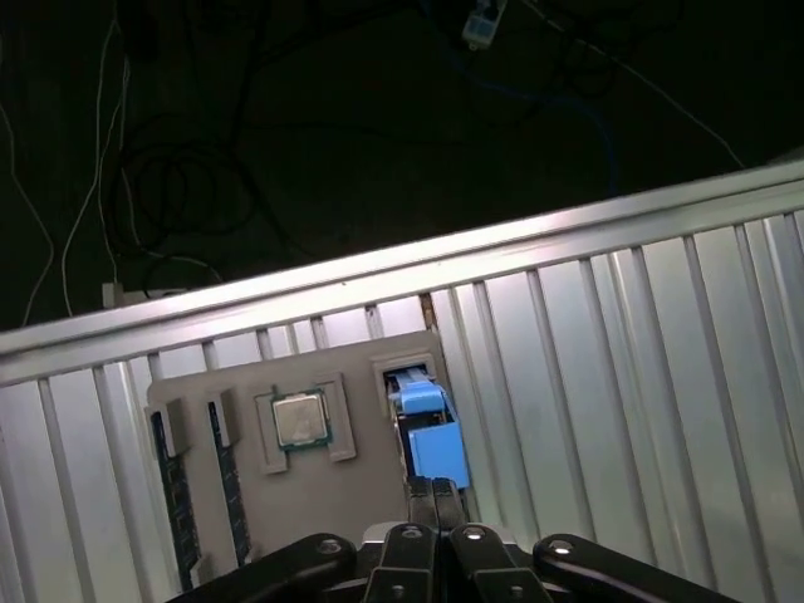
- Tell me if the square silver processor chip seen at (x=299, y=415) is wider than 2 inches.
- no
